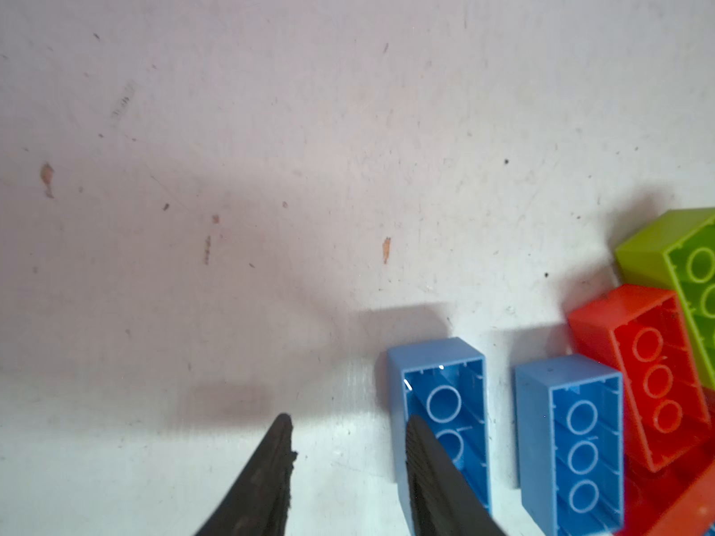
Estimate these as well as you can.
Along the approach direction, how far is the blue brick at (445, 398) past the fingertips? 0.8 in ahead.
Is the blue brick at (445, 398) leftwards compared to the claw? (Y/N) N.
